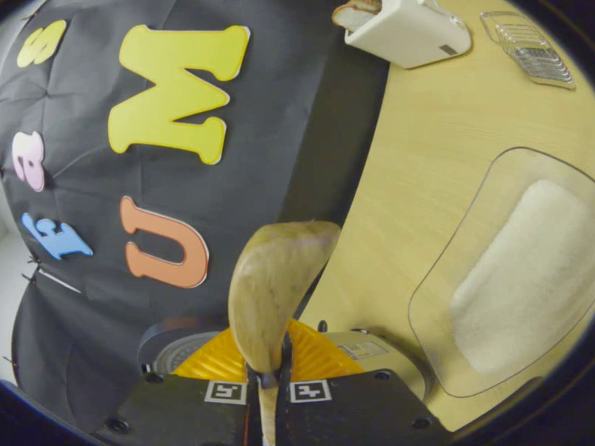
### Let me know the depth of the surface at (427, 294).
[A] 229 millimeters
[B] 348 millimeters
B

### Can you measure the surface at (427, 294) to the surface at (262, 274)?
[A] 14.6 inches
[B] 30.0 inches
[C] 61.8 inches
A

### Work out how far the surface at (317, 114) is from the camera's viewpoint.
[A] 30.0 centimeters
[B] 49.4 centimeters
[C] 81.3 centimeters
B

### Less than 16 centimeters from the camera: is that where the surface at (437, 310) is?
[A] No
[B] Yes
A

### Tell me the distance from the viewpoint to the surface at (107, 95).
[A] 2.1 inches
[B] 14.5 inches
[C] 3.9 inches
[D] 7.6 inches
B

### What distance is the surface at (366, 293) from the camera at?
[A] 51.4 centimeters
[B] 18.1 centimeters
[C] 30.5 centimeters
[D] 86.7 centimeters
A

